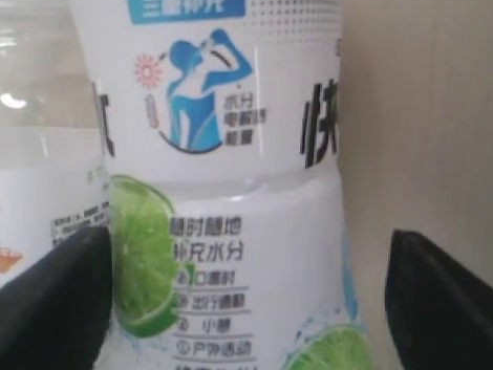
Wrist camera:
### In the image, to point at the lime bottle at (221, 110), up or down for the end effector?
Camera frame says up.

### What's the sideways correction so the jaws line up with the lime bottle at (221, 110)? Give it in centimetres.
Maybe 0.7 centimetres left.

